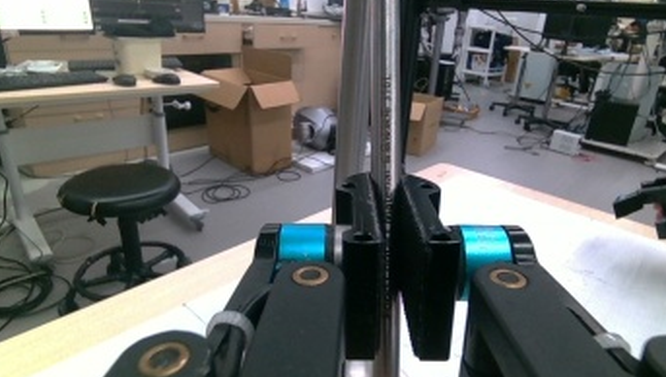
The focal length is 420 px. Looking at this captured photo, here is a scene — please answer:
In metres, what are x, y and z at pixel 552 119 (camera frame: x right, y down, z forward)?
(2.194, -0.688, 4.139)

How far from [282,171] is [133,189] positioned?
150.1 cm

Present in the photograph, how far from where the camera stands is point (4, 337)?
1.292 m

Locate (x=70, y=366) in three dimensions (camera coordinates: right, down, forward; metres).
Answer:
(-0.224, 0.152, 0.362)

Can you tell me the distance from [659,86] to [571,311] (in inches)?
168.57

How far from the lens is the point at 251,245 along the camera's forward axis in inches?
22.65

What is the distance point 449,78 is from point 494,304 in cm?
444.5

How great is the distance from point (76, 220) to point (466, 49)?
4.437 meters

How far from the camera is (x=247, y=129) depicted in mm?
2458

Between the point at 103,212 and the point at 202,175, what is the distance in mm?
1421

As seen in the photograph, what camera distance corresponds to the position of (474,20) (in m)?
4.879

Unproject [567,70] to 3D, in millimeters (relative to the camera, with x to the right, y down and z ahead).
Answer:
(2554, -1276, 4491)

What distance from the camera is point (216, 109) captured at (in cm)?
263.3

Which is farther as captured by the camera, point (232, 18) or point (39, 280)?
point (232, 18)

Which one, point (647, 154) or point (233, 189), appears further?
point (647, 154)

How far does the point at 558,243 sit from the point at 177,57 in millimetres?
2640

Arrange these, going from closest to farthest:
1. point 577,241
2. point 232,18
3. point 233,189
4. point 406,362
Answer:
point 406,362
point 577,241
point 233,189
point 232,18

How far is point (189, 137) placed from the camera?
2916 mm

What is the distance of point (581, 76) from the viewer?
4.432 meters

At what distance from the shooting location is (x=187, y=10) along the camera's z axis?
6.085ft

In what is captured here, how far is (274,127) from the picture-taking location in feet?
8.310

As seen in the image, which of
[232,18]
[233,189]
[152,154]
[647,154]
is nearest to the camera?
[152,154]

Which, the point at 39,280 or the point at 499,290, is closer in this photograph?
the point at 499,290
